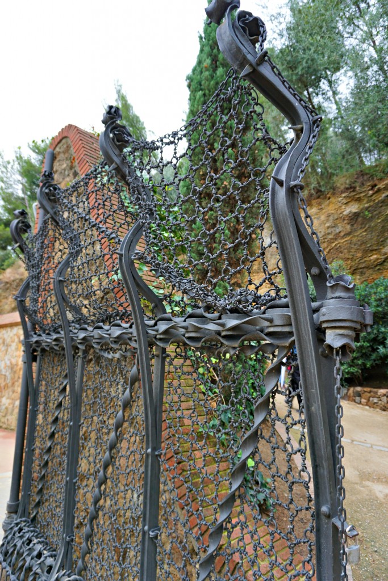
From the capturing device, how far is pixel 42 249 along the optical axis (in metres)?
3.03

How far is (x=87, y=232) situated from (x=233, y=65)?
5.64 ft

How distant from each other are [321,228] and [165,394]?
8.87 metres

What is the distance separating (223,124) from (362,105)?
9528 mm

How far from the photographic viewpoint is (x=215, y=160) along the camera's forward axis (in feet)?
10.5

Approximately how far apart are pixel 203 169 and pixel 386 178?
862 cm

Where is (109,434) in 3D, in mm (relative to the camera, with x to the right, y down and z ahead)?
(-647, 1107, 2541)

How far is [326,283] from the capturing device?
3.40ft

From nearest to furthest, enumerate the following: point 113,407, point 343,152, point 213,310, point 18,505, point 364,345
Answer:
point 213,310, point 113,407, point 18,505, point 364,345, point 343,152

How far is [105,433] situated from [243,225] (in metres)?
1.87

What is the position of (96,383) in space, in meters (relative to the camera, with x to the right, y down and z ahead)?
(-0.75, 0.72, 2.56)

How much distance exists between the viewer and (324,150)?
1031 centimetres

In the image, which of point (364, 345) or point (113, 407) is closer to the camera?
point (113, 407)

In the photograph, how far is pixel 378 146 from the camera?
9016 mm

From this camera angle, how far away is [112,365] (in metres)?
2.17

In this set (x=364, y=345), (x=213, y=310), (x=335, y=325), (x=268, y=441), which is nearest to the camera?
(x=335, y=325)

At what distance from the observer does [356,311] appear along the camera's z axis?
94cm

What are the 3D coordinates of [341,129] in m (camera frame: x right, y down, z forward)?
(4.34, -4.77, 9.76)

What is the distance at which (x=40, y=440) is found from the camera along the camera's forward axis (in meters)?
2.97

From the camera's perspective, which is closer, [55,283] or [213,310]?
[213,310]

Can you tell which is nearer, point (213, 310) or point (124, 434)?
point (213, 310)

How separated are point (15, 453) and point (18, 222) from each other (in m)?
2.21

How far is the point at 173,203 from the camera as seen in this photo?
1.55 metres
